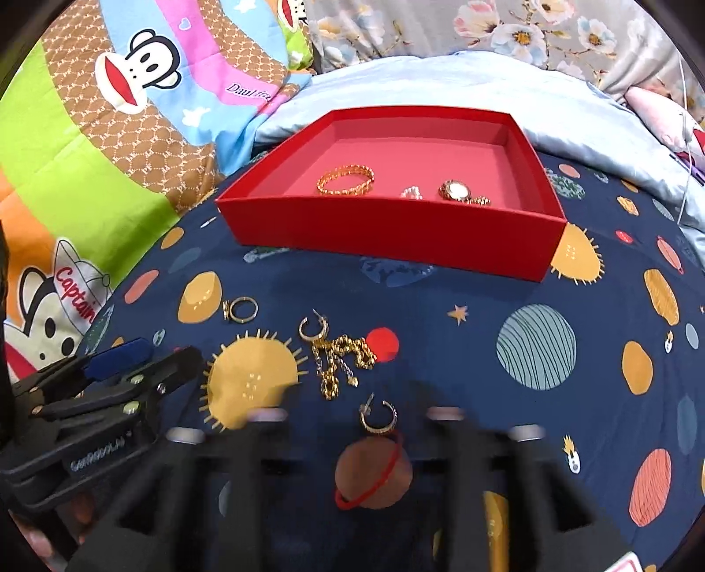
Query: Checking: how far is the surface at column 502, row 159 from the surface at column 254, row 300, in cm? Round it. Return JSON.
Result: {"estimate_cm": 29}
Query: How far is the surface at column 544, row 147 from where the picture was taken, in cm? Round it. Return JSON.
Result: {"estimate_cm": 25}
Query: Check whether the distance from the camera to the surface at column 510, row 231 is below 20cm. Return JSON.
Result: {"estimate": true}
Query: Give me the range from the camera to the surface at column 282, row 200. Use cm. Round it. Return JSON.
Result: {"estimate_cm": 16}
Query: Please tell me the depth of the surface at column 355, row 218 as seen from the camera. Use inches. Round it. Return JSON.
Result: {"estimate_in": 6}
